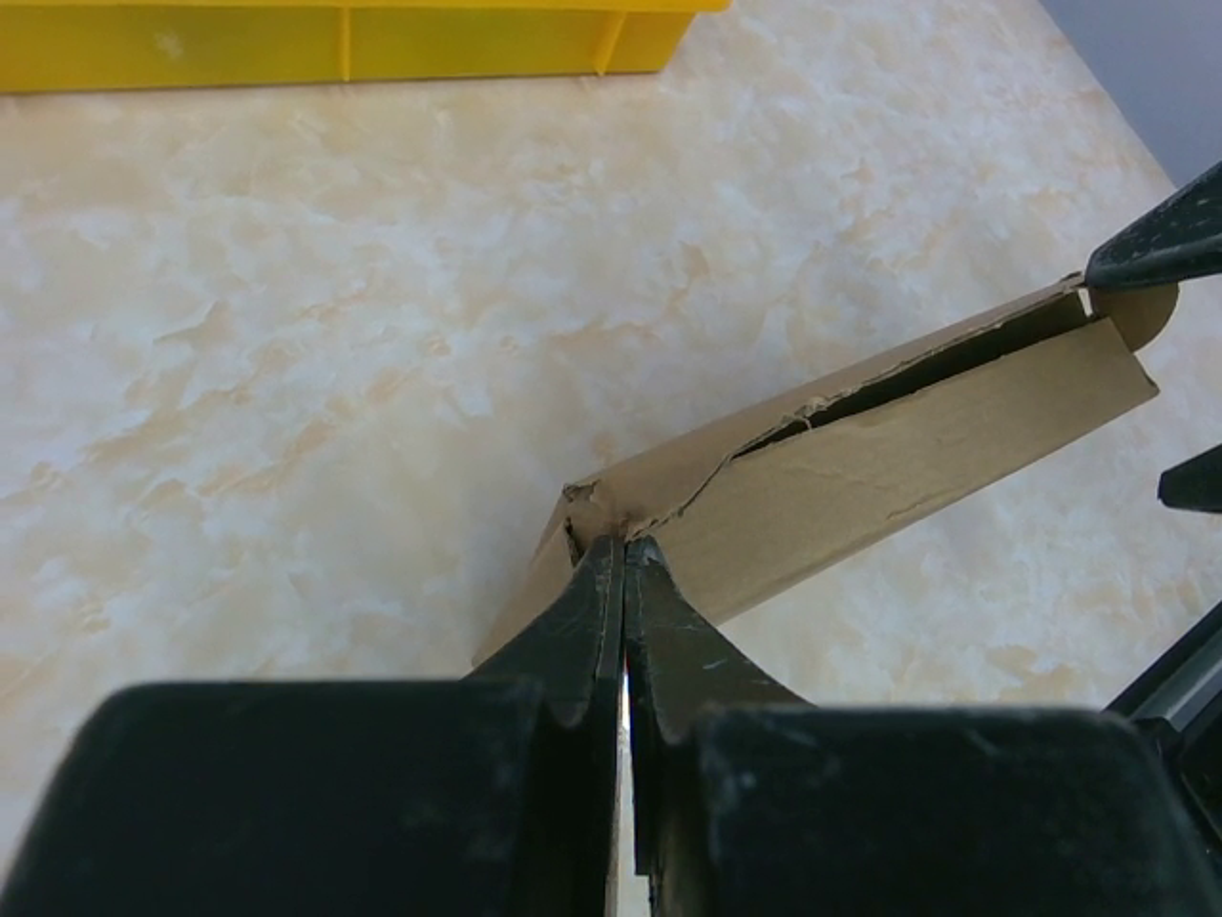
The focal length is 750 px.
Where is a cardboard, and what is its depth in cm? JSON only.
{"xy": [753, 501], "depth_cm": 16.5}
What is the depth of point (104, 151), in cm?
28.1
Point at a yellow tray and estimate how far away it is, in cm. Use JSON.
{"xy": [58, 42], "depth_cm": 26.1}
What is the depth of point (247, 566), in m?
0.25
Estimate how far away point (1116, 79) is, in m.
0.58
